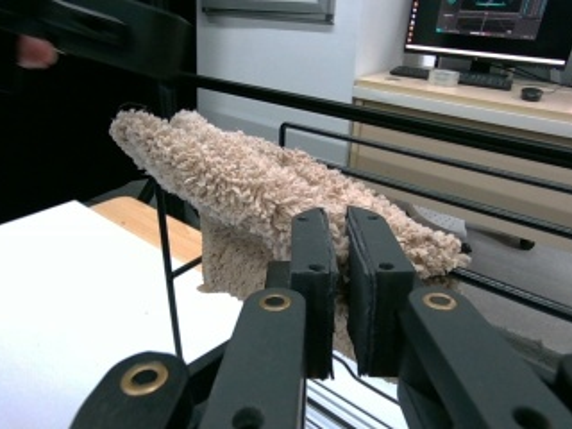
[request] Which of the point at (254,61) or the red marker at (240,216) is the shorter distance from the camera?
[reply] no red marker in this image
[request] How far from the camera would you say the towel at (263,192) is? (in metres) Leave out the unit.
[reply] 0.14
